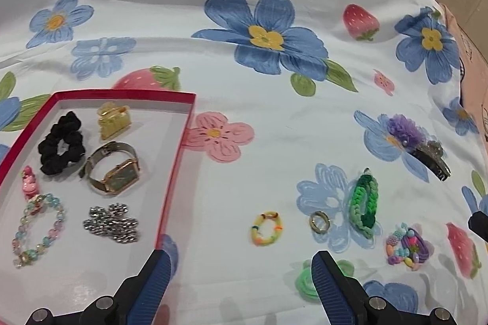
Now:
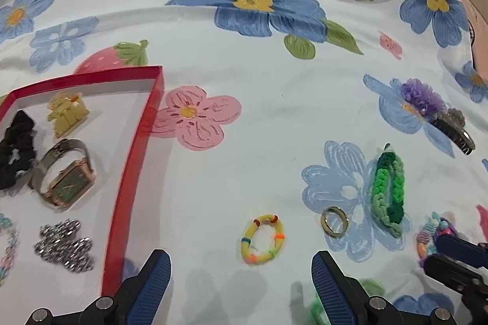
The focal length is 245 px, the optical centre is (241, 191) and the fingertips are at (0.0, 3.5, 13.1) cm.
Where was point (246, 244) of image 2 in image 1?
[255, 230]
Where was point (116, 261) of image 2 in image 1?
[160, 235]
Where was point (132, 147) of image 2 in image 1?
[176, 157]
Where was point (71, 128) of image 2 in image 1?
[116, 133]
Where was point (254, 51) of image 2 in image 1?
[266, 86]
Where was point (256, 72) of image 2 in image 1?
[267, 105]
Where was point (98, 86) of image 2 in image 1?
[139, 102]
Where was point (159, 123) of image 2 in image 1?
[191, 139]
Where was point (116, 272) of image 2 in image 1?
[161, 242]
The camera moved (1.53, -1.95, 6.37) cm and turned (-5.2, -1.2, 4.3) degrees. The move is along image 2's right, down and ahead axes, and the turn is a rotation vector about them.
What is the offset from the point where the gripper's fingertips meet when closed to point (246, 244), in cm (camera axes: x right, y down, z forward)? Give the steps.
In image 1: (255, 230)
Lens distortion: small
With the camera's turn undone = (255, 230) rotated by (5.2, 1.2, -4.3) degrees = (262, 206)
Disparity in y = 206 - 244 = -38 px
Pixels from centre = 206 - 191 = 15 px
Depth = (focal length · move down - pixels from centre · move ahead) / disparity = (245 · (-1.95) - 15 · 6.37) / (-38) = (-477.75 - 95.55) / (-38) = -573.3 / (-38) = 15.1 cm
Right of the camera = (x - centre x) · depth / focal length = (246 - 241) · 15.1 / 245 = 0.3 cm
Down from the camera = (y - centre y) · depth / focal length = (244 - 191) · 15.1 / 245 = 3.3 cm
From the fingertips = (right, down, depth) - fingertips = (0.3, 3.3, 15.1) - (0.0, 3.5, 13.1) = (0.3, -0.2, 2.0) cm
Between the fingers? no
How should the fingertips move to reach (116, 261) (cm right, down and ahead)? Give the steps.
In image 1: (160, 235)
Lens distortion: too large to triangulate
Depth ≈ 12.1 cm
Right of the camera ≈ -7.0 cm
Down from the camera ≈ 3.9 cm
From the fingertips = (right, down, depth) - fingertips = (-7.0, 3.9, 12.1) - (0.0, 3.5, 13.1) = (-7.0, 0.4, -1.0) cm
Between the fingers? no
